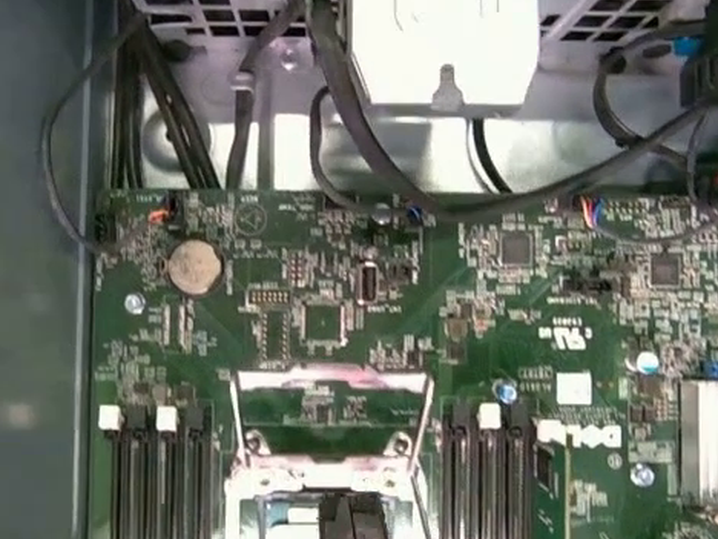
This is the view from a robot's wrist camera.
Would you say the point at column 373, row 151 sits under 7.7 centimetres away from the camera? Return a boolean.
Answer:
False
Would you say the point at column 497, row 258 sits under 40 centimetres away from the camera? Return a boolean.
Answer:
True
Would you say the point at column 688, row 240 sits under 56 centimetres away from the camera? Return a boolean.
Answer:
True
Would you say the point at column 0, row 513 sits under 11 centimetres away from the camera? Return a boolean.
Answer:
False
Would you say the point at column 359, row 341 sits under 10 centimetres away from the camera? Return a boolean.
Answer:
False
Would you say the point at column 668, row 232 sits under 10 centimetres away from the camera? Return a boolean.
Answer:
False
